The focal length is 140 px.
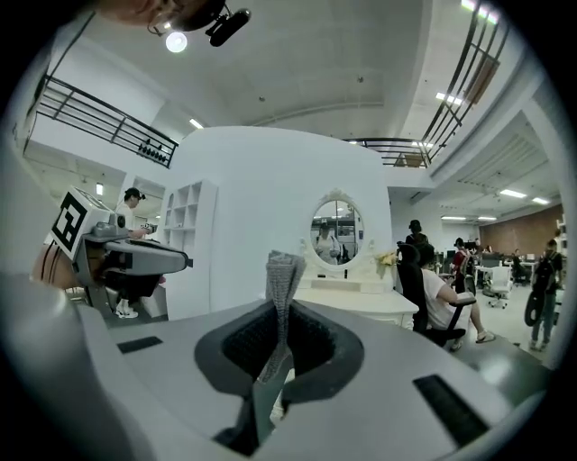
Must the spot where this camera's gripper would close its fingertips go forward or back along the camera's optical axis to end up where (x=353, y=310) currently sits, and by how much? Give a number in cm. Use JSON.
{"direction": "forward", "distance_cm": 53.3}

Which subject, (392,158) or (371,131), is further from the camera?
(371,131)

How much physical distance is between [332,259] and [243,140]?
1979 millimetres

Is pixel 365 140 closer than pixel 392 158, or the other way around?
pixel 392 158

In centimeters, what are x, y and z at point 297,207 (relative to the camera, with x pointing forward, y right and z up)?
(129.3, 10.3, 24.6)

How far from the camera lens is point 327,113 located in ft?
12.58

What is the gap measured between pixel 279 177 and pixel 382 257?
1.24 m

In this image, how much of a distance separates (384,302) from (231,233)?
158.0 cm

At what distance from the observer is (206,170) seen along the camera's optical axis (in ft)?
6.25

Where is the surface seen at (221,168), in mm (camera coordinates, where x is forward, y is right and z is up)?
(1775, -949, 940)

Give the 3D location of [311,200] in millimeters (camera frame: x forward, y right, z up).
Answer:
(1251, 237, 308)

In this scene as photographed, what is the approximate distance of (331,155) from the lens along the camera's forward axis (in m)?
1.25

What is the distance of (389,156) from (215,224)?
3845 mm

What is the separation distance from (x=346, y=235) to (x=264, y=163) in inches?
48.01

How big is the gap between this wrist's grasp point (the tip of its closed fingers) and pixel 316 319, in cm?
4.3

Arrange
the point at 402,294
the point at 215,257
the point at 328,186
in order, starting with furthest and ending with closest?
the point at 215,257, the point at 328,186, the point at 402,294

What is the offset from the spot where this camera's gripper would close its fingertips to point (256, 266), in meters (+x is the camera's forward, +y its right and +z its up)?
(1.266, -0.302, -0.300)

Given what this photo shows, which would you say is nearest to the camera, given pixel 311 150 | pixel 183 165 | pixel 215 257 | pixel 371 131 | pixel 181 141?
pixel 311 150

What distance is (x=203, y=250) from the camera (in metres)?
1.55

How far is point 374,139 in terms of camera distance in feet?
8.61

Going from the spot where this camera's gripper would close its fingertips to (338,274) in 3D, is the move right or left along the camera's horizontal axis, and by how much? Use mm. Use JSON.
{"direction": "right", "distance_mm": 438}

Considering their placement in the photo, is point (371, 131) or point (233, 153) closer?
point (233, 153)

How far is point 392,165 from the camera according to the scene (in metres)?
2.44

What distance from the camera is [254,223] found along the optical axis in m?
1.44

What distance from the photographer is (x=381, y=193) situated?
41.24 inches

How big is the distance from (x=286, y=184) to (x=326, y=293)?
3.582ft

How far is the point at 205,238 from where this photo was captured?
1584mm
